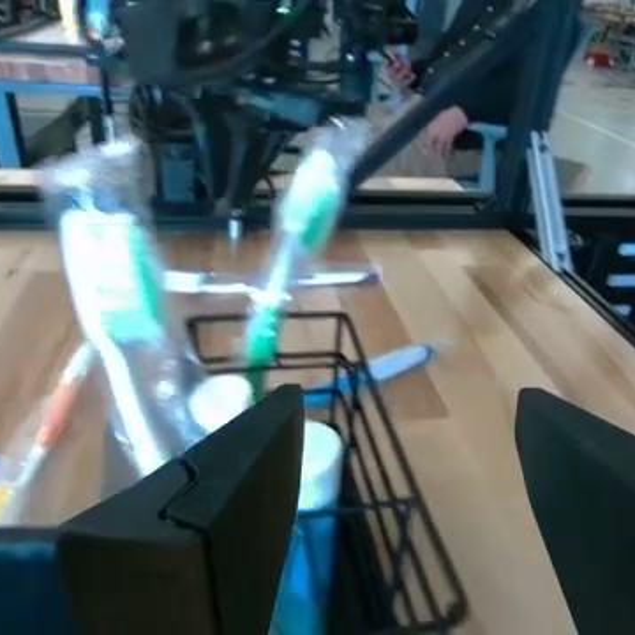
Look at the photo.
To bring the tool in line with the white cap at pixel (219, 397), nudge it left.
The range from the camera to the white cap at pixel (219, 397) is 20.8 cm.
